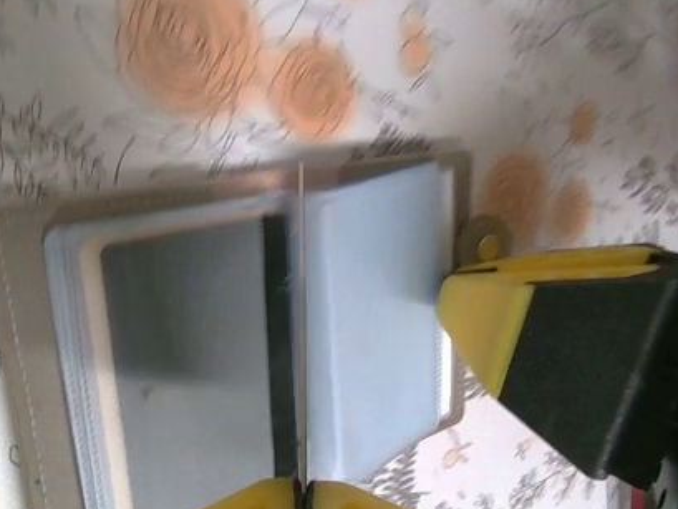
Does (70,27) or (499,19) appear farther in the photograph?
(499,19)

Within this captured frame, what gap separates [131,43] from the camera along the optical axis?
15.3 centimetres

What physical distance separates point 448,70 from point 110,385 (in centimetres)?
15.0

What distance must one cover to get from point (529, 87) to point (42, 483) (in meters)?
0.215

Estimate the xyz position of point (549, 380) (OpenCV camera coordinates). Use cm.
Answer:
(5.8, 3.5, 18.1)

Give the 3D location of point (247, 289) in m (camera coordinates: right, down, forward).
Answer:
(-0.025, 0.009, 0.172)

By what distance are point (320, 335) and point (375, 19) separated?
9.7 centimetres

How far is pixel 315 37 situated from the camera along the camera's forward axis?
187 mm

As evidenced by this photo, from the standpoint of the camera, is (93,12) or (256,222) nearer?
(93,12)

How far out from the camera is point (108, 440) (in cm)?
15.5

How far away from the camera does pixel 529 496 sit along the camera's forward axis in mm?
308

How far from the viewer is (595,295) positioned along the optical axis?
17.3 cm

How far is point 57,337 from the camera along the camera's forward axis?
0.482 ft

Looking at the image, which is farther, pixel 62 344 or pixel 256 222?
pixel 256 222

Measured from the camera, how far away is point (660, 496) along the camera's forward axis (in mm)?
179

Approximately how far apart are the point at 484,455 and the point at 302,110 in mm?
171

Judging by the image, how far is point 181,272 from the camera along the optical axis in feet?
0.520

